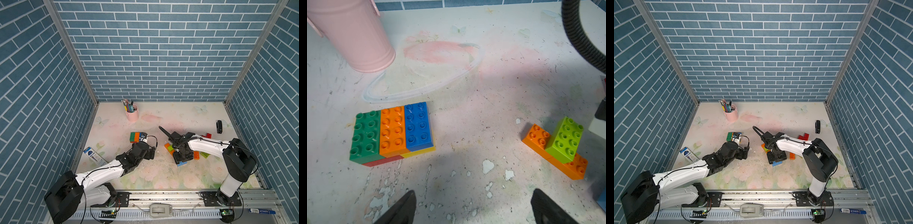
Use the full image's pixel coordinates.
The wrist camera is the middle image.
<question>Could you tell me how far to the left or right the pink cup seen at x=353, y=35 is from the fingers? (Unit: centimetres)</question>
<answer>left 19.6 centimetres</answer>
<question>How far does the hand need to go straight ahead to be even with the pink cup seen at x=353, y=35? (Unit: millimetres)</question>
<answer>approximately 179 millimetres</answer>
